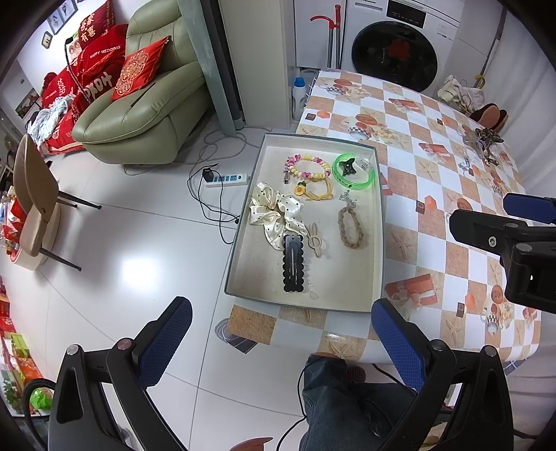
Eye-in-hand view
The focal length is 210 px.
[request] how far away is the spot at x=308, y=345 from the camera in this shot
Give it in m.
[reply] 0.267m
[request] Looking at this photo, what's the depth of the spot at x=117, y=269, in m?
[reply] 0.923m
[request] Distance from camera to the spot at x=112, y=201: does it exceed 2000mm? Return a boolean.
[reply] false
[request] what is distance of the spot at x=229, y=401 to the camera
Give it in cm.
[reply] 68.6cm
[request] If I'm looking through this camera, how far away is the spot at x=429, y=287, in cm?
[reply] 28.4cm
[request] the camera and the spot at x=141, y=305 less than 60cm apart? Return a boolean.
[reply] false
